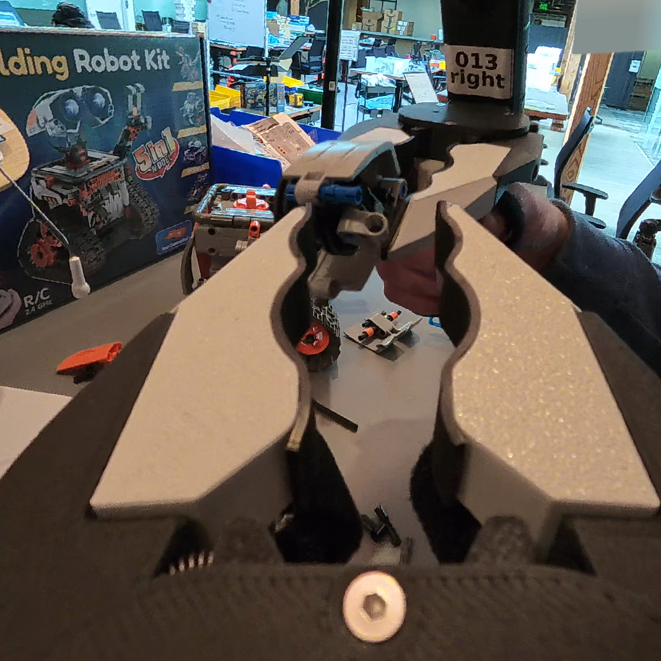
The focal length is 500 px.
| the spot at (177, 365) observed depth | 0.086m. |
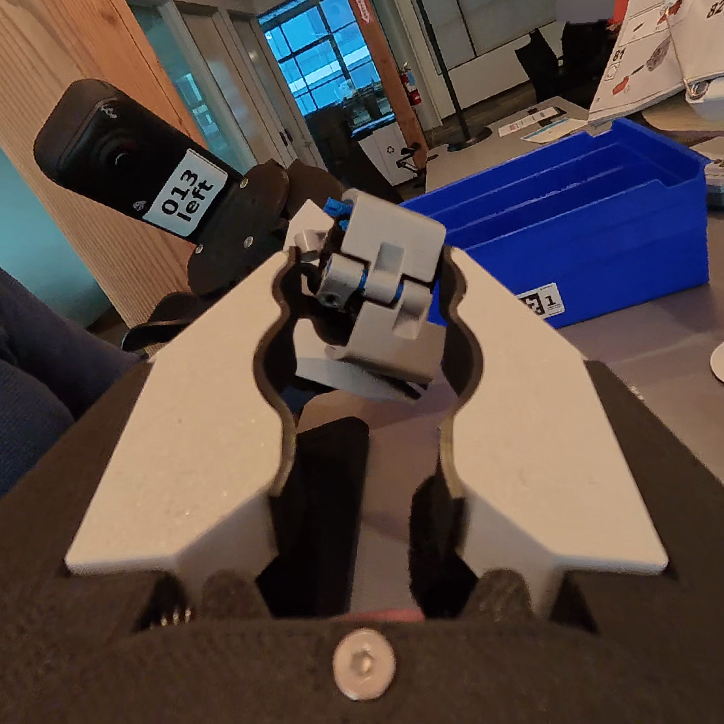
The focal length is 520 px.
| the spot at (108, 114) observed depth | 0.194m. |
